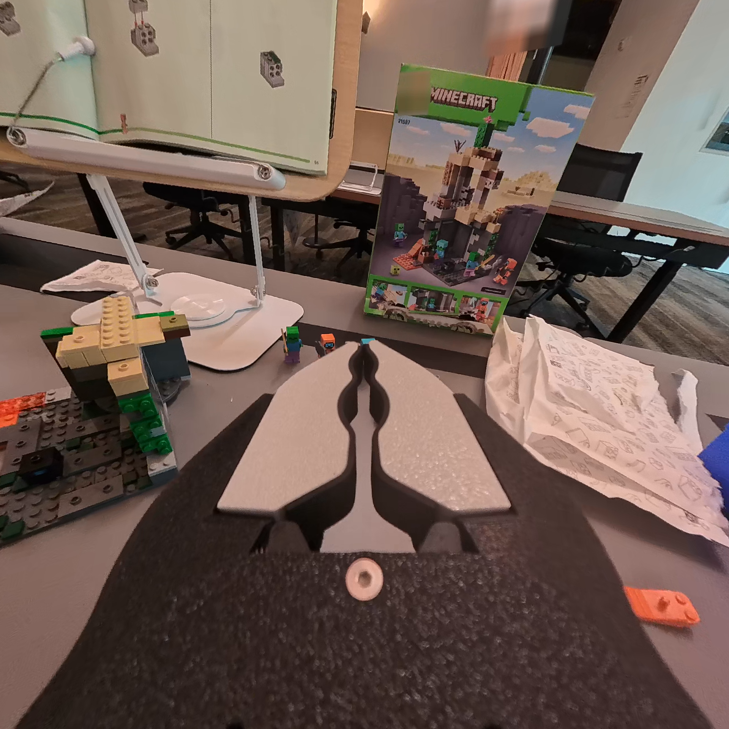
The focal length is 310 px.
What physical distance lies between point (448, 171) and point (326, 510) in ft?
1.241

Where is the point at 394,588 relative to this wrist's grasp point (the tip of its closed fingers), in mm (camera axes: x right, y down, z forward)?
(5, 44, -96)

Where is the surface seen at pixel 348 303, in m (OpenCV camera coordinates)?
(-0.024, -0.094, 0.467)

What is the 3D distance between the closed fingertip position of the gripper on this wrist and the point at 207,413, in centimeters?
19.3

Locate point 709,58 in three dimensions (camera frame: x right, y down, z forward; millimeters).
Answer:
(3309, -2940, 2937)

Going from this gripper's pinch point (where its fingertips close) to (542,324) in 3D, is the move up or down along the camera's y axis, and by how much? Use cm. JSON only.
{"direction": "up", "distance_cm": 4.6}

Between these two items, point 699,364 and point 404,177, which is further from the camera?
point 699,364

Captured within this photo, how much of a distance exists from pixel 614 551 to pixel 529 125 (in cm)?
38.7

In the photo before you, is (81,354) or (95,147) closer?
(81,354)

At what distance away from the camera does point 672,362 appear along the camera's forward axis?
47.2 centimetres

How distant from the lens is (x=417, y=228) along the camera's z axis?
37.2cm

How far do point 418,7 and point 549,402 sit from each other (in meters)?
6.577

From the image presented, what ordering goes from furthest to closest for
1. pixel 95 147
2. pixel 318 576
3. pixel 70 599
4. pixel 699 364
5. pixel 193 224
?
pixel 193 224
pixel 699 364
pixel 95 147
pixel 70 599
pixel 318 576

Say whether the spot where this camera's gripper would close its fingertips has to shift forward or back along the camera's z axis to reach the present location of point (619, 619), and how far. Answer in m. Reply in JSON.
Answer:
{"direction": "back", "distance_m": 0.096}

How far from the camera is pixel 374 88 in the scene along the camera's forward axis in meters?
4.942

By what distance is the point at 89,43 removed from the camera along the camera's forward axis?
0.780 feet

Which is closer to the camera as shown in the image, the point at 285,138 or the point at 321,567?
the point at 321,567

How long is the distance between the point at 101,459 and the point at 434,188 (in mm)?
399

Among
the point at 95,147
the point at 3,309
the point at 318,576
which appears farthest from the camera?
the point at 3,309

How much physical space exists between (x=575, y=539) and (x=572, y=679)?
0.024m

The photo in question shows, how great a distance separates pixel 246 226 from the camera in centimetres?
186.8

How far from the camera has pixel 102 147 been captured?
0.249m

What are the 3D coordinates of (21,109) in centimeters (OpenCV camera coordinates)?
(-26.7, -19.9, 23.8)

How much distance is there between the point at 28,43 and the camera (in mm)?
229

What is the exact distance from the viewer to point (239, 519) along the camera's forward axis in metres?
0.062

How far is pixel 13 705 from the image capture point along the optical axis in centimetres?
13.2

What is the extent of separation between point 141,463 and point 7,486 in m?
0.073
